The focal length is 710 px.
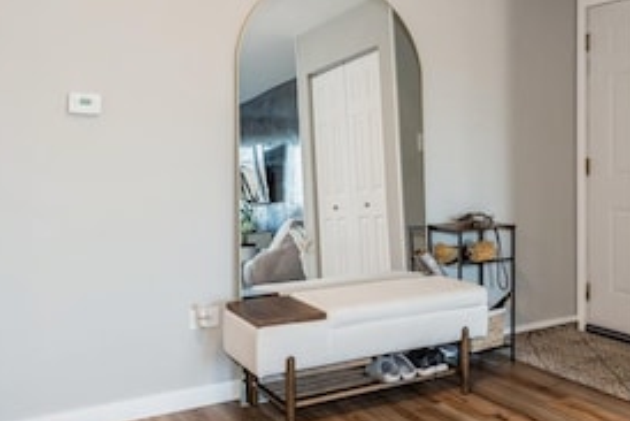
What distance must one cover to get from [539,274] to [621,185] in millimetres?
768

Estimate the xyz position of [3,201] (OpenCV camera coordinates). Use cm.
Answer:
(-121, -5, 305)

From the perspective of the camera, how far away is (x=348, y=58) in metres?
3.71

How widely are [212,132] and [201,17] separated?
0.53 m

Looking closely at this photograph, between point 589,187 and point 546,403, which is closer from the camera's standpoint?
point 546,403

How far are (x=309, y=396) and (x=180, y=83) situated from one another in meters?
1.51

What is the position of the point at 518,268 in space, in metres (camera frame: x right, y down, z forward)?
(1.26, 0.35, 4.29)

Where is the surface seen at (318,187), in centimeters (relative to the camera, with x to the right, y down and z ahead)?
(3, -12, 364)

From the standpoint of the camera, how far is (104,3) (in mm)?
3149

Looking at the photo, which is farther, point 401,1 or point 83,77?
point 401,1

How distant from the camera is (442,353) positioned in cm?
376

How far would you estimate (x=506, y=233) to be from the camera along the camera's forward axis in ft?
13.8

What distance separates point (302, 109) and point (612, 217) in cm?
215

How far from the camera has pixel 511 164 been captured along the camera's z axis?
4249mm

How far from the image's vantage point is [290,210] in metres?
3.58

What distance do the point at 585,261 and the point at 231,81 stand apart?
8.47 feet

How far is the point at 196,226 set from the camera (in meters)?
3.40

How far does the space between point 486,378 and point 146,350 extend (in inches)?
65.8

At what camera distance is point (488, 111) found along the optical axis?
415cm

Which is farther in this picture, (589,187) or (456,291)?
(589,187)

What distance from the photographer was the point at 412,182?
3916mm
